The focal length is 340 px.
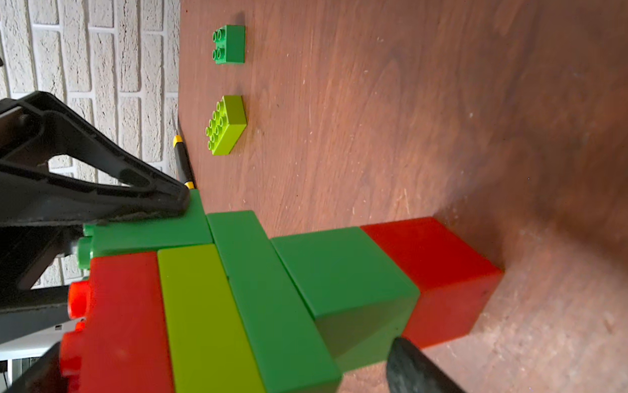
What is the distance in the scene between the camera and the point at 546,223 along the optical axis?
12.2cm

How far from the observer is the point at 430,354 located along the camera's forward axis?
0.532 feet

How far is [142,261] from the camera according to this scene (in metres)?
0.095

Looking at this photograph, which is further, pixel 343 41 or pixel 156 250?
pixel 343 41

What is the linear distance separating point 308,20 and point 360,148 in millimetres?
87

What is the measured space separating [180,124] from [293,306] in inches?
21.20

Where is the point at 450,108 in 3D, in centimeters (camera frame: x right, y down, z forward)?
(4.9, -3.2, 14.2)

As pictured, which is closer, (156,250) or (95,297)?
(95,297)

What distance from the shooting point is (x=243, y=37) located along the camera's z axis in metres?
0.290

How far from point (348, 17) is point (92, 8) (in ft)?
1.819

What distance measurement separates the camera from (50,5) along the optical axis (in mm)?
461

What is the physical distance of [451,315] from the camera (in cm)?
13.4

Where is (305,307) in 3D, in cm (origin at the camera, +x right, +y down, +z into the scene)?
(-0.4, 2.9, 10.0)

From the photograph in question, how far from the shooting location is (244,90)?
0.303m

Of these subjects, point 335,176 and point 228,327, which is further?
point 335,176

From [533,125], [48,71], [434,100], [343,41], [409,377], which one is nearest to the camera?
[409,377]

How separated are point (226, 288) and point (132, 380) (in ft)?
0.107

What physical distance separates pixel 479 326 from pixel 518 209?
0.143 feet

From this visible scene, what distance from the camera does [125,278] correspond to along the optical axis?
89 mm

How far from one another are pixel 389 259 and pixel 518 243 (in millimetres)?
41

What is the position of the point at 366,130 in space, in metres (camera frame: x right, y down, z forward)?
(0.024, -0.032, 0.180)

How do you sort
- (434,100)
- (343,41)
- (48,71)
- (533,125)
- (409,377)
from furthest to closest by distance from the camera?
(48,71) → (343,41) → (434,100) → (533,125) → (409,377)

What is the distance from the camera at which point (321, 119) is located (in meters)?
0.210
